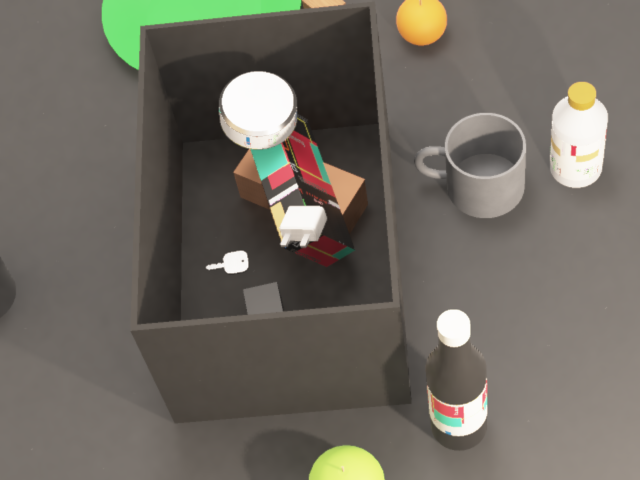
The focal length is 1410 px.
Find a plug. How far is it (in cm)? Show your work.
Position in the image: (302, 225)
Opposite edges: (281, 225), (322, 227)
Apparent size = sqrt((322 - 281)^2 + (227 - 225)^2) = 41 px
Physical size ≈ 4.3 cm
Distance = focal length * physical size / apparent size = 1410 * 4.3 / 41 = 147.9 cm
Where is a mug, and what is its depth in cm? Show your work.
Position in the image: (483, 157)
Opposite edges: (452, 127), (512, 207)
Apparent size = sqrt((512 - 452)^2 + (207 - 127)^2) = 100 px
Physical size ≈ 11.6 cm
Distance = focal length * physical size / apparent size = 1410 * 11.6 / 100 = 163.6 cm
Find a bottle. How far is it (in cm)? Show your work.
Position in the image: (456, 385)
Opposite edges: (427, 380), (486, 380)
Apparent size = 486 - 427 = 59 px
Physical size ≈ 5.8 cm
Distance = focal length * physical size / apparent size = 1410 * 5.8 / 59 = 138.6 cm
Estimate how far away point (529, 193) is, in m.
1.64
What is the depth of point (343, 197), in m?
1.60
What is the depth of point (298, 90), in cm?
165.1
